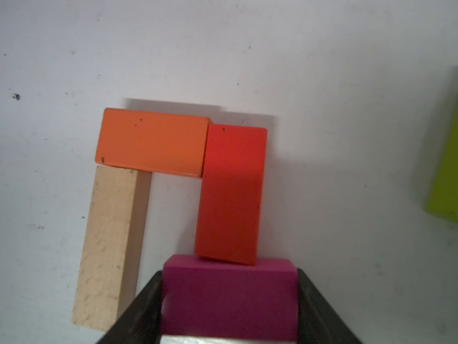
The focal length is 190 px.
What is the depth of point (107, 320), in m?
0.095
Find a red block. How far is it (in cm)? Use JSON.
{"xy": [230, 194], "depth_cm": 9.2}
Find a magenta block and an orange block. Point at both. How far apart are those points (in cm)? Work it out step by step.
Magenta block: pixel (229, 297), depth ≈ 8.1 cm
Orange block: pixel (152, 142), depth ≈ 10.0 cm
Offset in the image plane ≈ 7.5 cm
Depth offset = 10.0 − 8.1 = 1.9 cm
Distance = √(offset in the image plane² + depth offset²) = √(7.5² + 1.9²) = 7.7 cm
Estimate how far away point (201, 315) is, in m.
0.080
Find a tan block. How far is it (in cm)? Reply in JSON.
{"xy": [110, 244], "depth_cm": 9.9}
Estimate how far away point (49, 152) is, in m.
0.125
